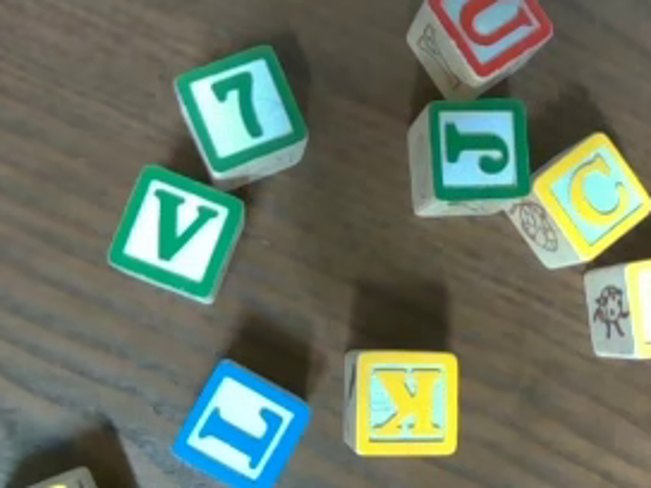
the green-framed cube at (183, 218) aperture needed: 3 cm
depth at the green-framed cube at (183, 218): 22 cm
